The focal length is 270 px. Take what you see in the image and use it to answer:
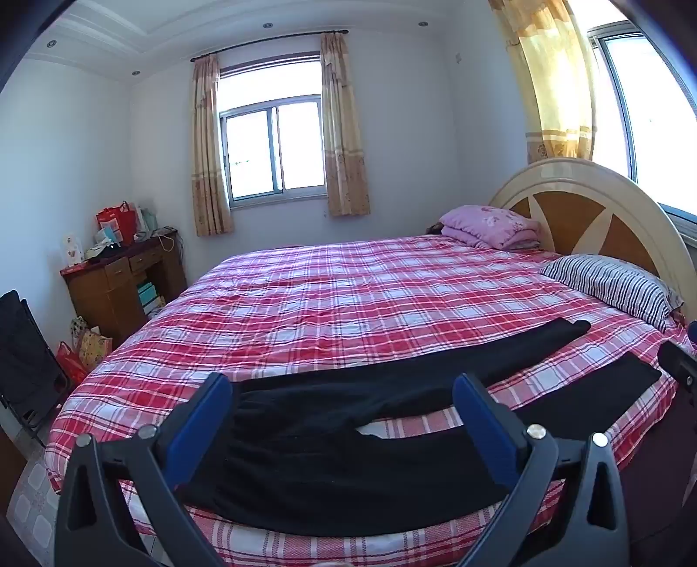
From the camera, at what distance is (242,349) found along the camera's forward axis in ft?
1.980

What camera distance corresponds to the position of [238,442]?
33.2 cm

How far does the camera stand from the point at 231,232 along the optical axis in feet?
7.927

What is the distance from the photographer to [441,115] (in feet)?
6.814

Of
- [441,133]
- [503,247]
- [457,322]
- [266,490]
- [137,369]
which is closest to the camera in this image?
[266,490]

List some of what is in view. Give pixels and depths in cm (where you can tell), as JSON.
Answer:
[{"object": "folded pink quilt", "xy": [492, 224], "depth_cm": 124.0}, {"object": "striped pillow", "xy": [610, 283]}, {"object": "bed", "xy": [348, 296], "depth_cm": 84.7}, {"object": "arched headboard", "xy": [588, 192]}, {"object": "wooden desk", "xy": [122, 283], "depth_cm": 147.2}]

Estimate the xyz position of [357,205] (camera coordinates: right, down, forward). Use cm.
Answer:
(15.1, -82.1, 229.0)

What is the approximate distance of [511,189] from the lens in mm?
1436

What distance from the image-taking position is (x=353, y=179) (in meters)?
2.205

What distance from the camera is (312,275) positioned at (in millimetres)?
1070

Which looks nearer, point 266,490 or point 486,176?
point 266,490

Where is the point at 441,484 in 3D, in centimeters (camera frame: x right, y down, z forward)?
(12.7, 23.6, 25.6)

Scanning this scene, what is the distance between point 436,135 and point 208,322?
256.9 cm

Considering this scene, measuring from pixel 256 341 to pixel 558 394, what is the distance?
654 millimetres

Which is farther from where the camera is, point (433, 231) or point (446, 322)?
point (433, 231)

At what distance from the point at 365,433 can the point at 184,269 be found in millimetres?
2769

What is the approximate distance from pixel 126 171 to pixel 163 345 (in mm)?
2829

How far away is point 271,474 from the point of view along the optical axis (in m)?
0.291
